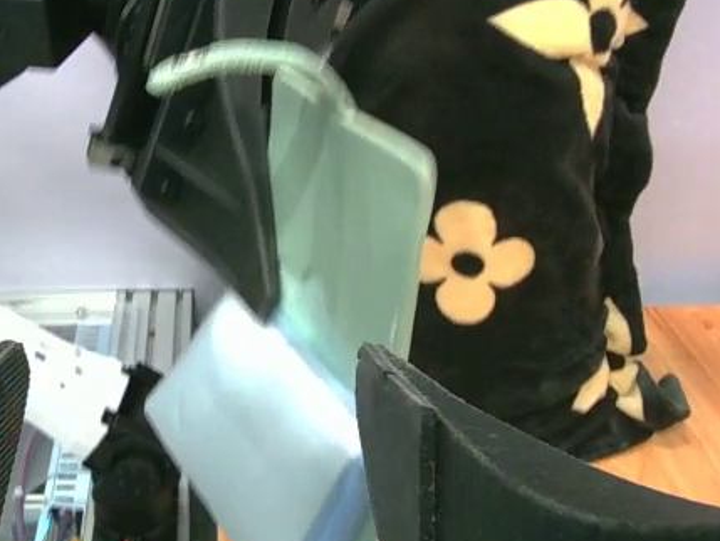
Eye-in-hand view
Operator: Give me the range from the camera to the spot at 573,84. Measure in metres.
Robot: 0.536
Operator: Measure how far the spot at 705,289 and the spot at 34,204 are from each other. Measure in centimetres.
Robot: 80.0
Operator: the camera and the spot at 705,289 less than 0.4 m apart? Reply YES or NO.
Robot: NO
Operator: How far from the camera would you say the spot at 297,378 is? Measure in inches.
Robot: 8.8
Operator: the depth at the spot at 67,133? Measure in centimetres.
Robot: 69.9
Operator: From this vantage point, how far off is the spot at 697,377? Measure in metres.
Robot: 0.821
